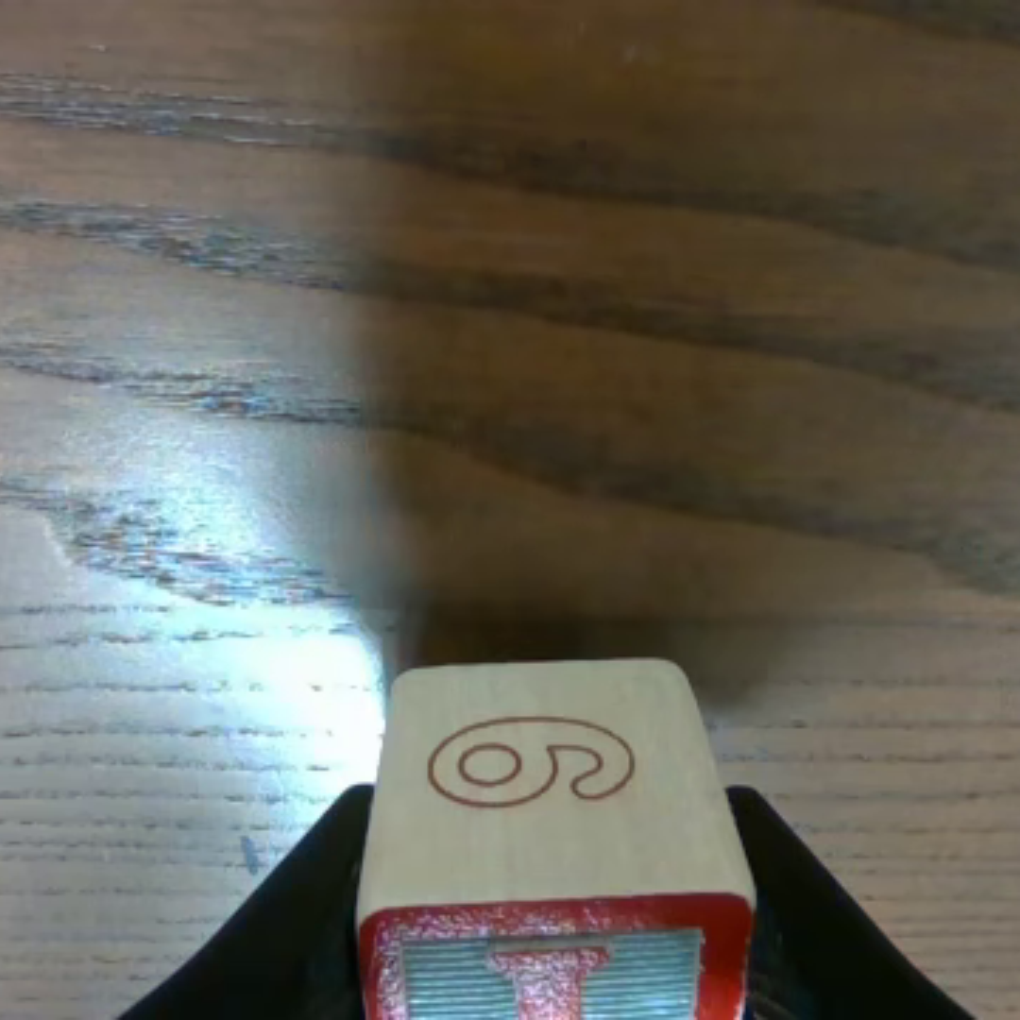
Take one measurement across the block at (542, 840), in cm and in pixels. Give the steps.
Real span ≈ 3.0 cm
Edge pixels: (366, 840), (738, 840)
Span in pixels = 738 − 366 = 372 px
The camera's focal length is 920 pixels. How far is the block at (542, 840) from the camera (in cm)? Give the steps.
Depth = focal length × real span / span in pixels = 920 × 3.0 / 372 = 7.4 cm
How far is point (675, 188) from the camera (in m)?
0.081
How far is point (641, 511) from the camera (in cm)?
9.5
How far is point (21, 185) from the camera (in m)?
0.079
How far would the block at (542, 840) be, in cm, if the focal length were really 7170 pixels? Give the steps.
Depth = focal length × real span / span in pixels = 7170 × 3.0 / 372 = 57.8 cm
